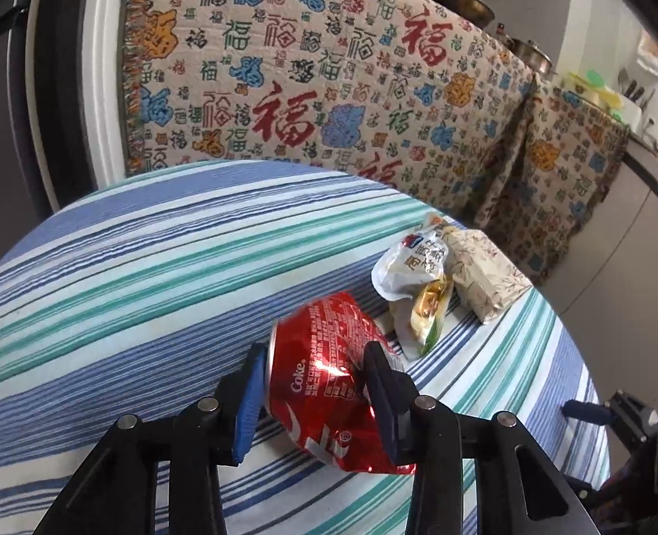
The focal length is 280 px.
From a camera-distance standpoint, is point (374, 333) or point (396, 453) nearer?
point (396, 453)

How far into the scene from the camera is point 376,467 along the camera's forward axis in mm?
95

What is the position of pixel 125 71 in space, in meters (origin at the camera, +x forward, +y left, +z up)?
(0.276, 0.316, 0.321)

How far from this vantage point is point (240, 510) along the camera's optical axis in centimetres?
9.0

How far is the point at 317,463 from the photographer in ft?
0.386

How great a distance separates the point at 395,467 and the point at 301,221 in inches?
8.56

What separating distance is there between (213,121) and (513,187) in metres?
0.793

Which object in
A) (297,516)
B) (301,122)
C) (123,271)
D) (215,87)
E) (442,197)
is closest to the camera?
(297,516)

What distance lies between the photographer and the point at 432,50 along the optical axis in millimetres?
415

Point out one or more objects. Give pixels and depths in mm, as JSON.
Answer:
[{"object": "crushed red can", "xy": [335, 378], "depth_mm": 104}, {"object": "striped tablecloth", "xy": [135, 274], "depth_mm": 172}]

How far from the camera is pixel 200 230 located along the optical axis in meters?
0.222

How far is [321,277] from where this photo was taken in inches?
8.47

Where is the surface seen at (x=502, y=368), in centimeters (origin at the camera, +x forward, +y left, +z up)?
(18.8, -14.3, -8.0)

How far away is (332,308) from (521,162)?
811 millimetres

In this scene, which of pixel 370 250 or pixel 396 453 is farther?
pixel 370 250

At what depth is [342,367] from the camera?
108 mm

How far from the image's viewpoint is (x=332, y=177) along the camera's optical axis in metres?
0.349

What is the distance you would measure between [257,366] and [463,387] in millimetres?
148
